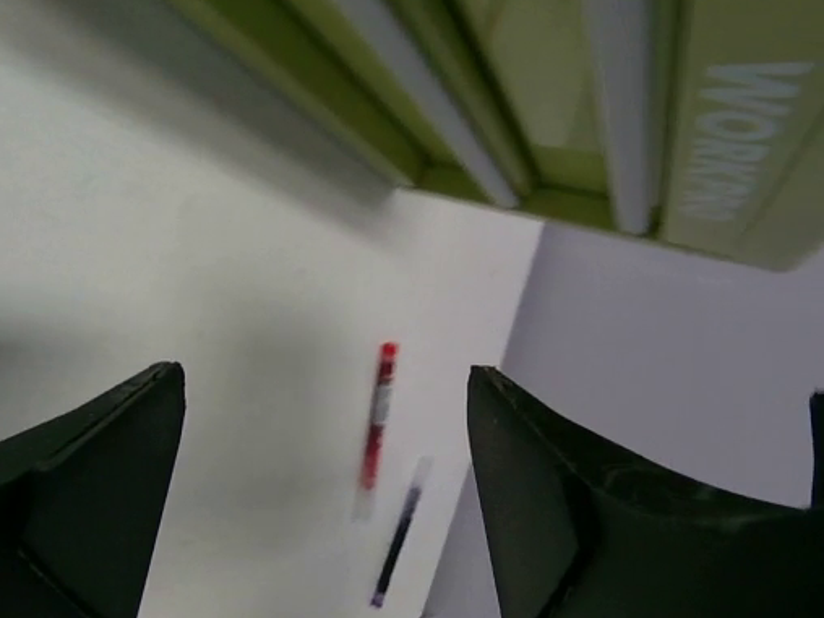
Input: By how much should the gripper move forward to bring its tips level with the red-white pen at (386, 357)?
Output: roughly 16.4 centimetres
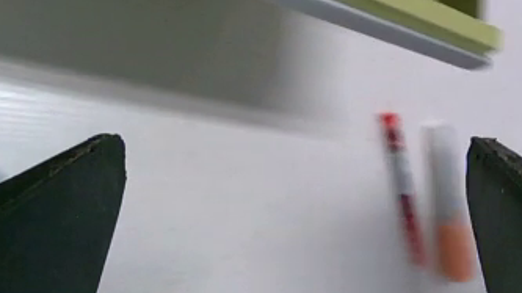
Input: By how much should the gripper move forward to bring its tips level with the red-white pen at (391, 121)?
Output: roughly 17.3 centimetres
